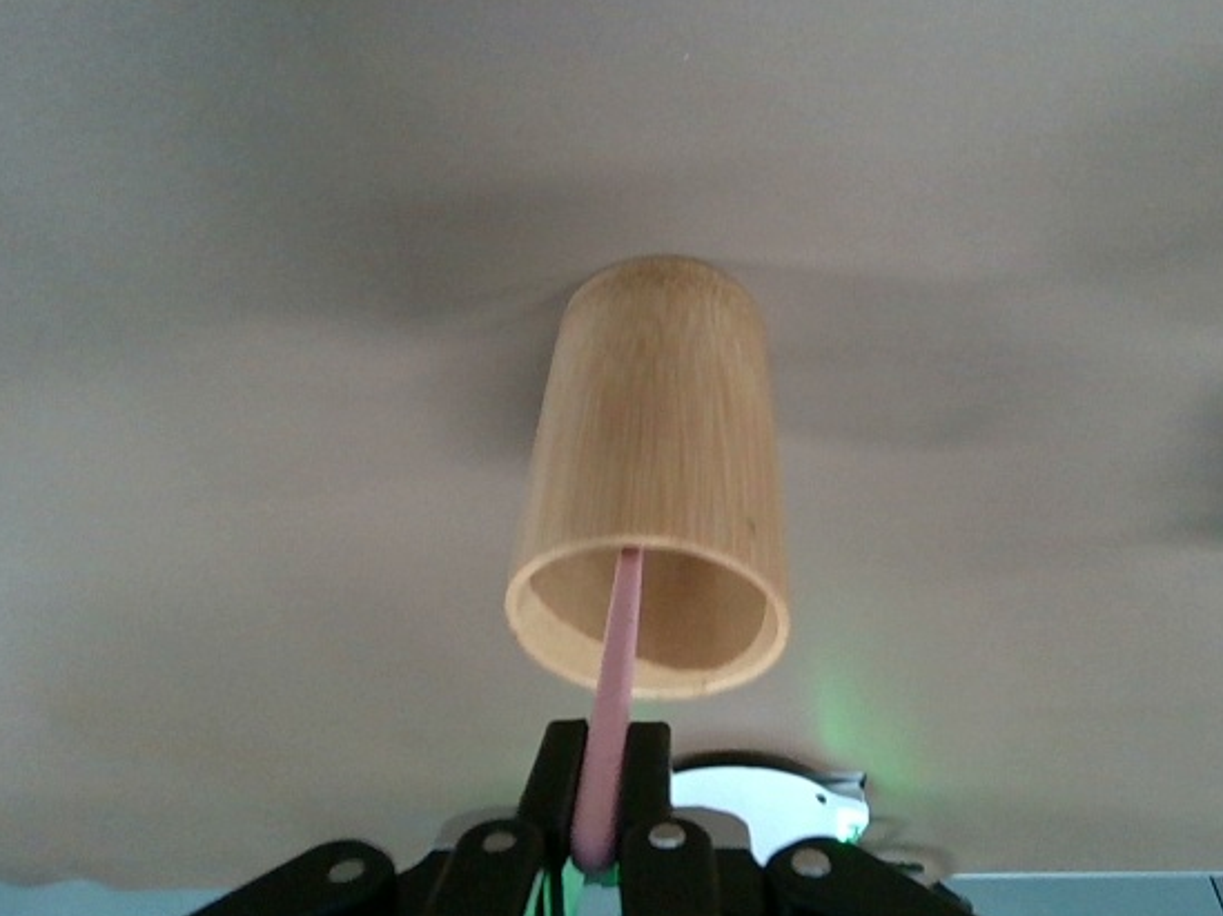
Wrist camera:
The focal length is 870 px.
Suppose the image is rotated 180 degrees. Which of the brown wooden cylinder located at 656,451 or the pink chopstick located at 598,801 would end up nearer the bottom edge? The brown wooden cylinder
Which has less clearance from the photo's top edge, the brown wooden cylinder located at 656,451 or the pink chopstick located at 598,801? The brown wooden cylinder
